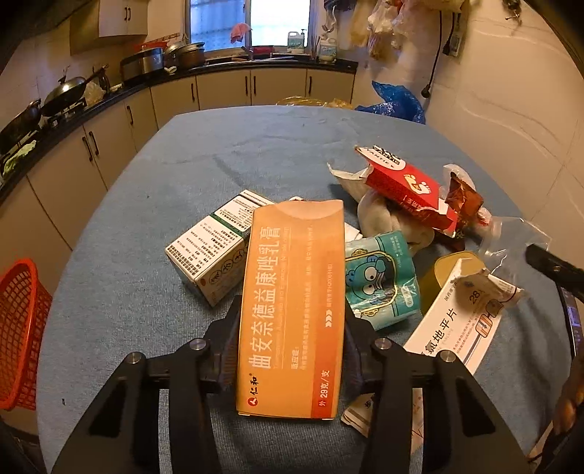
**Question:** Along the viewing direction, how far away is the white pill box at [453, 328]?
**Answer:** Seen from the camera, the white pill box at [453, 328] lies at a depth of 9.1 cm.

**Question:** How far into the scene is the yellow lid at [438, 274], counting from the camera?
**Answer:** In this image, the depth of the yellow lid at [438, 274] is roughly 12.6 cm.

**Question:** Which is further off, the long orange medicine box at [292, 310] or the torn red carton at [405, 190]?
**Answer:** Of the long orange medicine box at [292, 310] and the torn red carton at [405, 190], the one farther from the camera is the torn red carton.

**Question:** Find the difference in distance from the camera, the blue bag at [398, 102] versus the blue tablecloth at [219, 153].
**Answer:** The distance from the camera to the blue bag at [398, 102] exceeds that to the blue tablecloth at [219, 153] by 40.2 cm.

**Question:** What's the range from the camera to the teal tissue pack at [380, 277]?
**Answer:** Along the camera's viewing axis, the teal tissue pack at [380, 277] is 12.1 cm out.

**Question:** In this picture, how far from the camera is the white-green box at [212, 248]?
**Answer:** The white-green box at [212, 248] is at a depth of 12.3 cm.

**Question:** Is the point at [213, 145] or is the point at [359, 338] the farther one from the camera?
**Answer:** Of the point at [213, 145] and the point at [359, 338], the one with the larger depth is the point at [213, 145].

